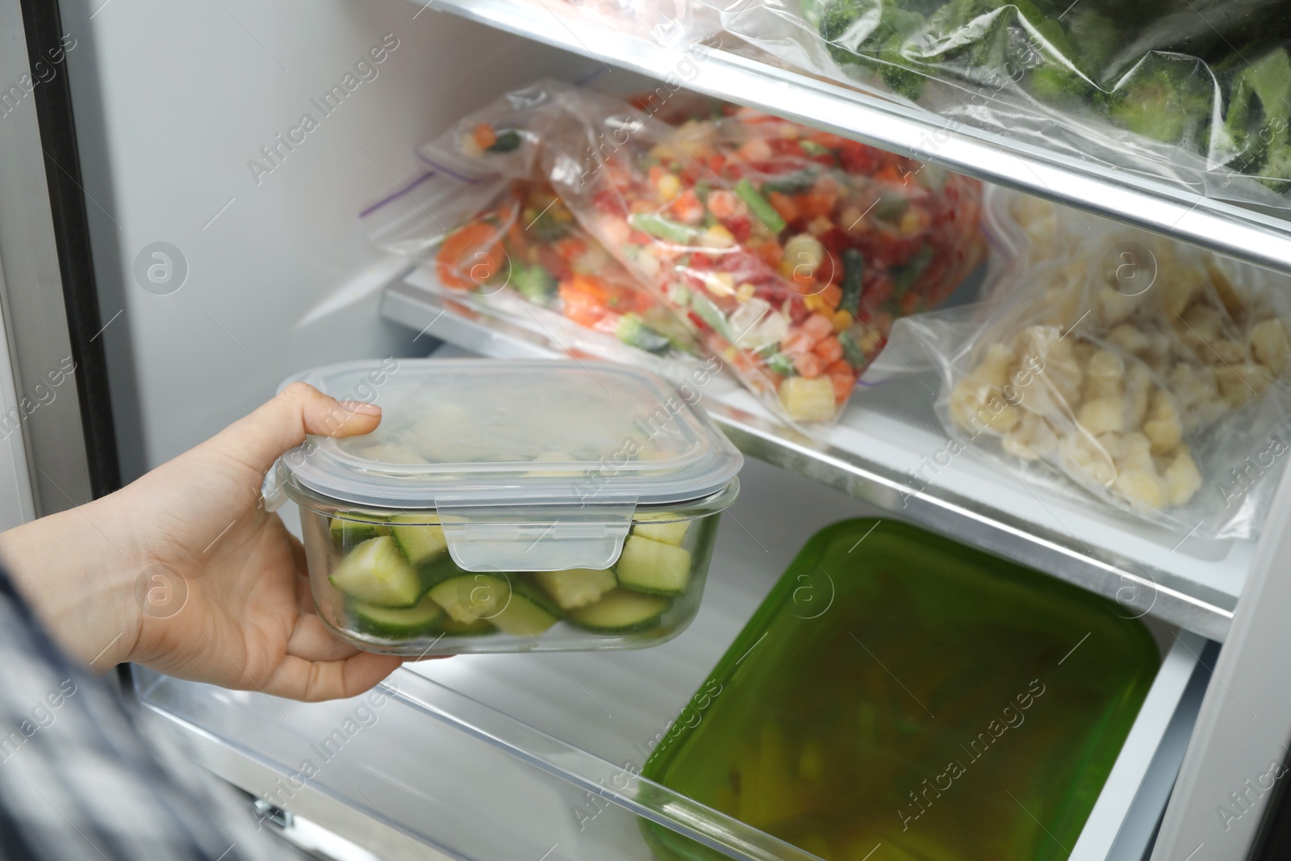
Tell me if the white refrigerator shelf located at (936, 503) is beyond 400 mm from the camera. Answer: yes
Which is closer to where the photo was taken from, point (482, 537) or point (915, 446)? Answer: point (482, 537)
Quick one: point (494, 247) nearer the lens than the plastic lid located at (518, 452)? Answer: no
